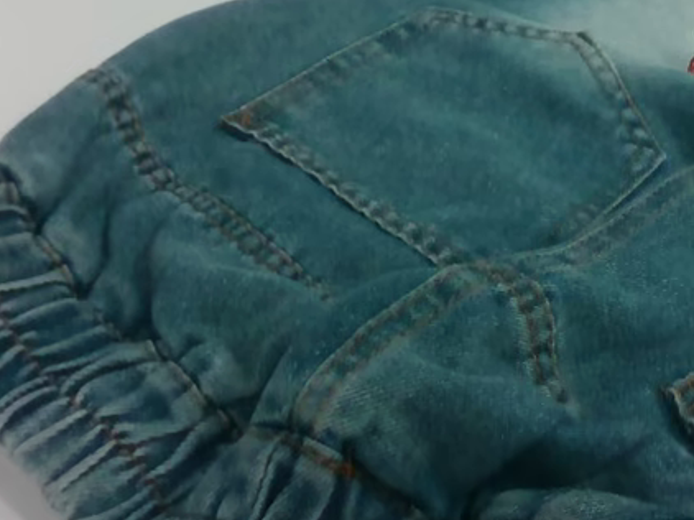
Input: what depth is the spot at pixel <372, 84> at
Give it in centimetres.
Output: 35.9cm
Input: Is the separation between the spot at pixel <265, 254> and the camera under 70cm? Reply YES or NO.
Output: YES
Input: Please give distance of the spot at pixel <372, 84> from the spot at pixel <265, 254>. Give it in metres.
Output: 0.100m
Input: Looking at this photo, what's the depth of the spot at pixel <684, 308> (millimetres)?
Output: 273mm
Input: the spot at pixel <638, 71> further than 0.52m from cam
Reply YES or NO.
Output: NO
